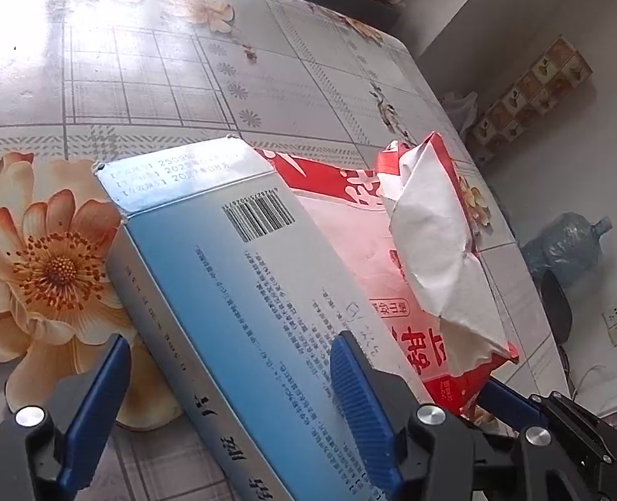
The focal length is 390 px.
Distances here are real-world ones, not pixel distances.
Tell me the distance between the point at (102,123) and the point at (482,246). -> Roughly 0.302 meters.
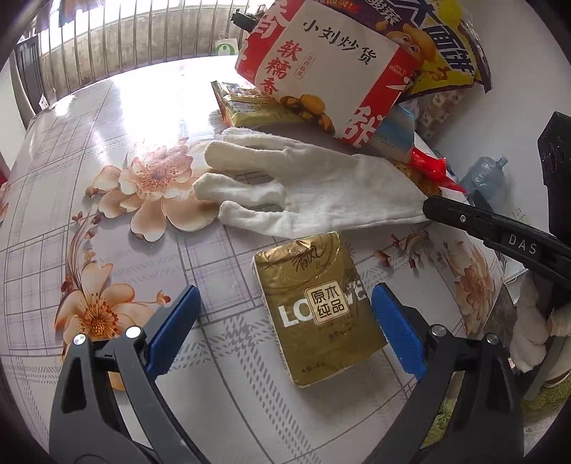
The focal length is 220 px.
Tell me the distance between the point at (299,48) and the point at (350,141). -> Roughly 0.115 meters.
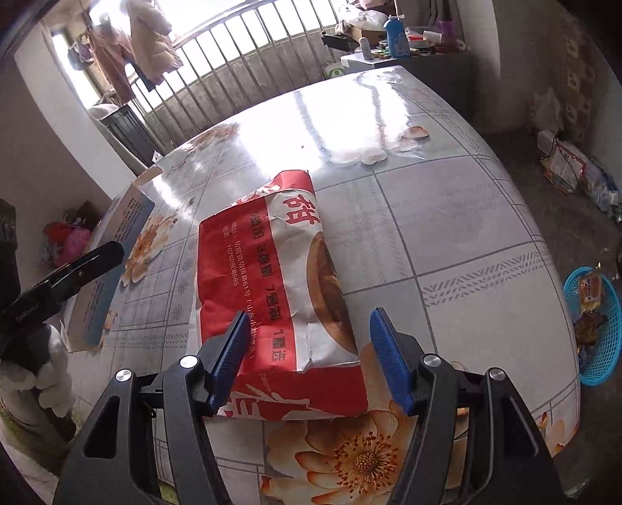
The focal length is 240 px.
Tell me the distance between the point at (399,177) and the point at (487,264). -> Roughly 0.105 meters.
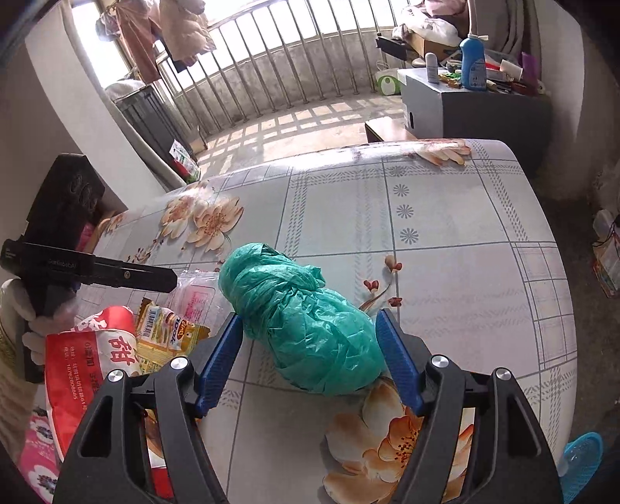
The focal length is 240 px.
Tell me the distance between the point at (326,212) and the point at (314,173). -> Roughly 0.061 meters.
